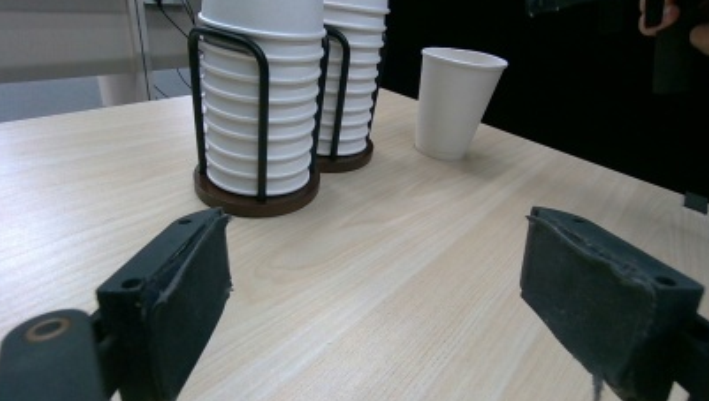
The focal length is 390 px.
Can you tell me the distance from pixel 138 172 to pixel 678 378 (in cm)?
35.7

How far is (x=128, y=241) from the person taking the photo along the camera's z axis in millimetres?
253

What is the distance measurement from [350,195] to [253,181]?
9.3 cm

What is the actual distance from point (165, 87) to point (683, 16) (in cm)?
169.3

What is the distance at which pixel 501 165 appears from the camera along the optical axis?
1.461ft

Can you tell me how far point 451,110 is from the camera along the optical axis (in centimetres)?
39.9

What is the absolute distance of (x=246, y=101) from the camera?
253 millimetres

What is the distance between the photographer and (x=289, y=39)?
9.52 inches

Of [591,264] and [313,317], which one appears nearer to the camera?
[591,264]

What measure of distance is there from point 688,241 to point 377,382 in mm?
342

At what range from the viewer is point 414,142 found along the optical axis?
0.467 metres

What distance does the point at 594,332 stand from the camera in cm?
7.8

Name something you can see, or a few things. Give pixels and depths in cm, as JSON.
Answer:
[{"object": "holder", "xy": [257, 207], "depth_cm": 28.8}, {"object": "single cup", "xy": [457, 101], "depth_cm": 39.2}]

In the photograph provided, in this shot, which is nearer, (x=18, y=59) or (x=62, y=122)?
(x=62, y=122)

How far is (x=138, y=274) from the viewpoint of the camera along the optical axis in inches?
2.61

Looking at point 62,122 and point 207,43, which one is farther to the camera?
point 62,122

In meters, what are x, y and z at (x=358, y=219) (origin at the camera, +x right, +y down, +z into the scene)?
(0.003, 0.016, 0.312)

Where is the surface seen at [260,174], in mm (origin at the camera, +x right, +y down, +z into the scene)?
(-68, -19, 278)
